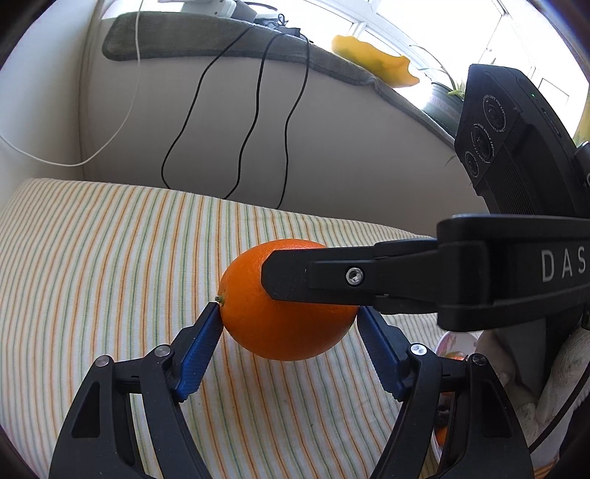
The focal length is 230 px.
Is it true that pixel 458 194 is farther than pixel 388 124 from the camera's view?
Yes

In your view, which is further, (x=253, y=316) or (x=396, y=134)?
(x=396, y=134)

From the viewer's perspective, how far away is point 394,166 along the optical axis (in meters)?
0.423

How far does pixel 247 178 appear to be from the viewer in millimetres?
374

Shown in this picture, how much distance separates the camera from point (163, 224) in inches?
6.85

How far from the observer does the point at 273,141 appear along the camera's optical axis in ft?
1.093

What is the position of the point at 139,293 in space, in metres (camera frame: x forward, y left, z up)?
(0.129, 0.104, -0.033)

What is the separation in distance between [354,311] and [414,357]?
0.133 ft

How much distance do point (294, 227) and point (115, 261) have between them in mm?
174

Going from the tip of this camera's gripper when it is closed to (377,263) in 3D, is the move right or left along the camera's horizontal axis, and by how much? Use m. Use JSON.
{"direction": "right", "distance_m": 0.024}

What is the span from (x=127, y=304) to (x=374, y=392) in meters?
0.196

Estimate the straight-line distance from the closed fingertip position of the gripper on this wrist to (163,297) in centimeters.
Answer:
8.7

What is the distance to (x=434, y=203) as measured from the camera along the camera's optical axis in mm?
541

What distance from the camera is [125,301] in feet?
0.392

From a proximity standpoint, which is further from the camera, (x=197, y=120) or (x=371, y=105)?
(x=371, y=105)

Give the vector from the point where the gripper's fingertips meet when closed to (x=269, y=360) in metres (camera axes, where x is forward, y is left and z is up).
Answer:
(0.008, 0.014, -0.043)

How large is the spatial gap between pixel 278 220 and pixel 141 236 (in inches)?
5.35

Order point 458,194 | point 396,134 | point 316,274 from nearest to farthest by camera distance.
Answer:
point 316,274 < point 396,134 < point 458,194

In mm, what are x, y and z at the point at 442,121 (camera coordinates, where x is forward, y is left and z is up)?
(400, -370, 301)

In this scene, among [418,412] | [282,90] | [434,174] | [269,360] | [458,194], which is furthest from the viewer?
[458,194]

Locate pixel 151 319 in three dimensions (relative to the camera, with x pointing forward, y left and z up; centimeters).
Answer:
(12.2, 9.1, -4.9)

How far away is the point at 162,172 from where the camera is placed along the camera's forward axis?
0.314 meters

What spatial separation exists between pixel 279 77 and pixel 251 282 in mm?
295

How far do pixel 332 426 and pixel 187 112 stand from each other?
15.20 inches

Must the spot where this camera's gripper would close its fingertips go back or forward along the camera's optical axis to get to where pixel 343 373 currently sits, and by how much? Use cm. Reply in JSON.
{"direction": "forward", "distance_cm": 2.0}

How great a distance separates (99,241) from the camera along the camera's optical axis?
0.439 feet

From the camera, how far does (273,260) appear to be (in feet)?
0.280
